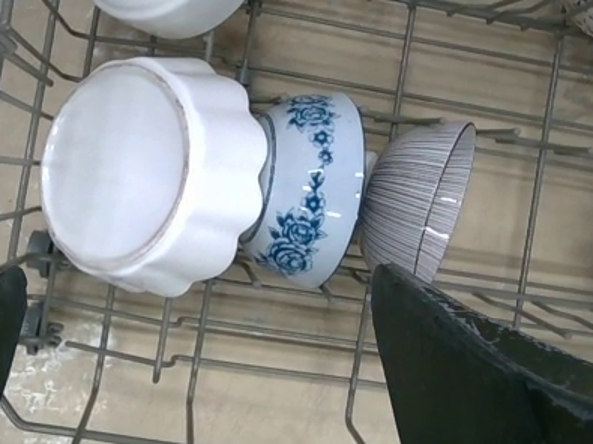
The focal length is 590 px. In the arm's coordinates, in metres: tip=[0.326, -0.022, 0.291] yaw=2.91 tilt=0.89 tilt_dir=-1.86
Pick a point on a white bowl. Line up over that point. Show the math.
White bowl: at (153, 158)
Where the gripper would land: (188, 246)
Error right in the picture ≈ -0.018 m
Error up in the picture ≈ 0.044 m
Picture right, in the arm's axes = (cos(yaw), sin(yaw)) = (cos(2.91), sin(2.91)) = (-0.973, 0.230)
Picture up, in the arm's axes = (-sin(yaw), cos(yaw)) = (-0.230, -0.973)
Move = error right × picture right + error up × picture up = -0.018 × (-0.973, 0.230) + 0.044 × (-0.230, -0.973) = (0.007, -0.047) m
Goal = tip + move = (0.326, -0.022) + (0.007, -0.047) = (0.333, -0.069) m
Length of the move = √(0.007² + (-0.047)²) = 0.048 m
Already lined up (within 0.02 m)? 0.048 ≥ 0.02, so no
